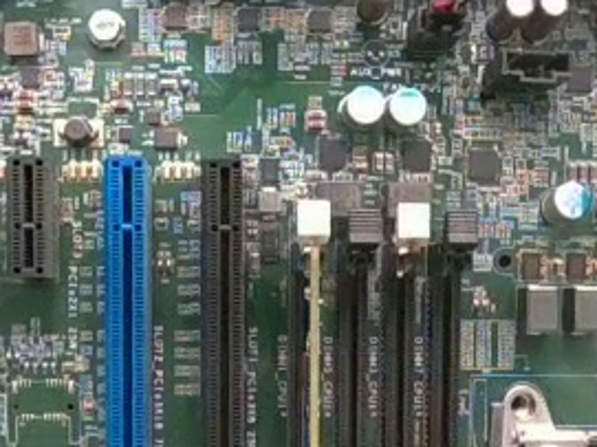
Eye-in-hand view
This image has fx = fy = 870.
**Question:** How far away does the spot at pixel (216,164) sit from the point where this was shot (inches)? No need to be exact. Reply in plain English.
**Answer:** By my estimate, the spot at pixel (216,164) is 7 inches from the camera.

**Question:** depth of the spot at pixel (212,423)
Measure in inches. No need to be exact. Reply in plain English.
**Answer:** The z-distance from the camera to the spot at pixel (212,423) is 7 inches.

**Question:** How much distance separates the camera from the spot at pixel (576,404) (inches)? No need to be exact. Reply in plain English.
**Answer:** In camera coordinates, the spot at pixel (576,404) has a depth of 8 inches.

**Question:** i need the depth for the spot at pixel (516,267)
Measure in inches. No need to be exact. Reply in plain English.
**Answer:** The camera sees the spot at pixel (516,267) at a depth of 8 inches.

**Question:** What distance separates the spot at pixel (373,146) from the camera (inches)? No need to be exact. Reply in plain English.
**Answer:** The spot at pixel (373,146) lies at roughly 8 inches from the camera.

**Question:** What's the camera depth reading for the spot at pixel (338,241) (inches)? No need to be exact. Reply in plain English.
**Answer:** In this image, the depth of the spot at pixel (338,241) is roughly 7 inches.

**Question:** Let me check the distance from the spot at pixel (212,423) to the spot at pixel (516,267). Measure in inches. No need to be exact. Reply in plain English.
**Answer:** Straight-line distance, the spot at pixel (212,423) to the spot at pixel (516,267): 3 inches.

